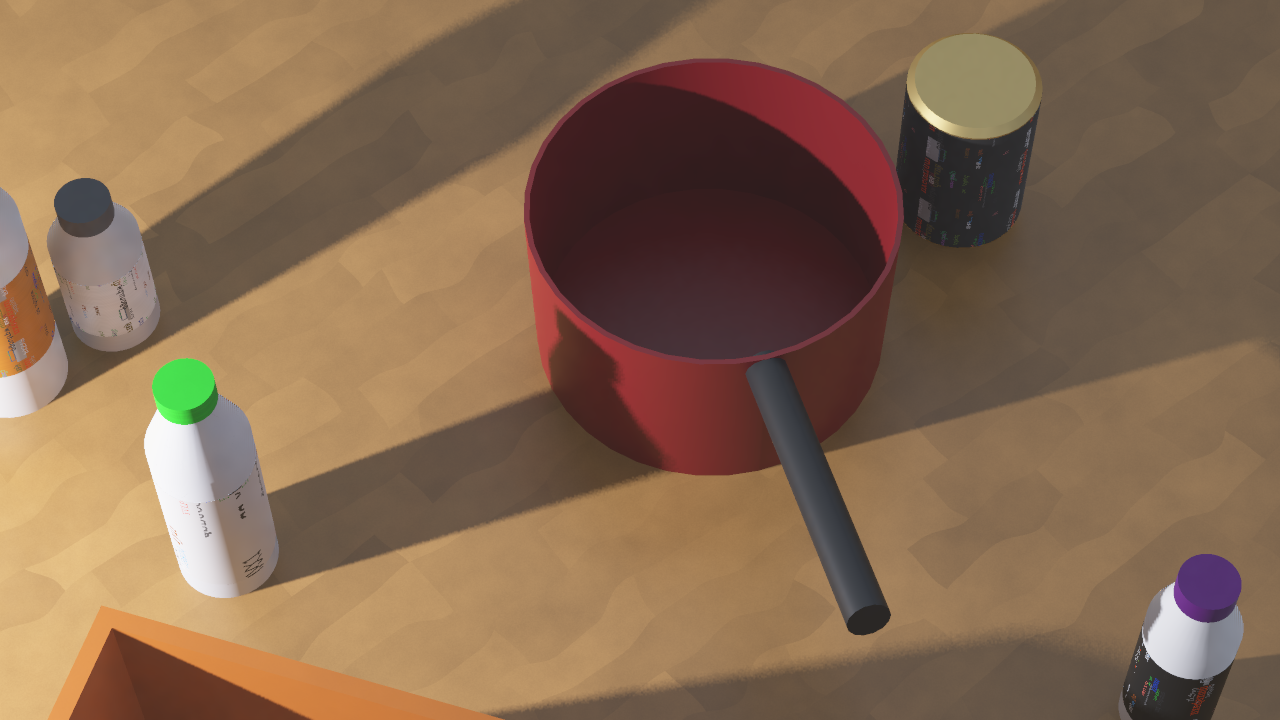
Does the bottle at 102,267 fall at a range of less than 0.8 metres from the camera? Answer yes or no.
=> no
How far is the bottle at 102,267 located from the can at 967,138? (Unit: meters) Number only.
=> 0.47
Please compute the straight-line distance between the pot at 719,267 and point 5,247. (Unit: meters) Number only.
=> 0.40
